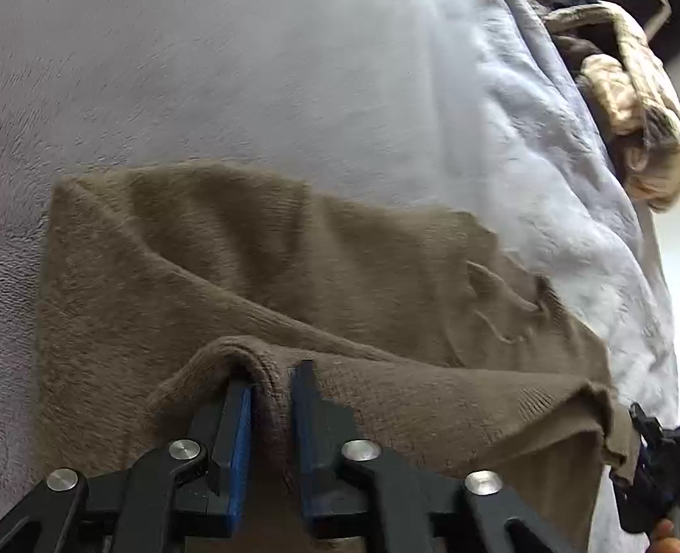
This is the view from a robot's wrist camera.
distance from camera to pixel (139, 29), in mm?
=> 119 millimeters.
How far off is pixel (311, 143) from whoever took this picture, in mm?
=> 166 millimeters.
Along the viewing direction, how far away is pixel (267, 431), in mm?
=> 98 millimeters.
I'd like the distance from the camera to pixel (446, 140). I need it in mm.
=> 236 millimeters.
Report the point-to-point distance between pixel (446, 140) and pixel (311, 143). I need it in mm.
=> 111 millimeters.
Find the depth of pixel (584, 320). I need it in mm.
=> 309 millimeters.
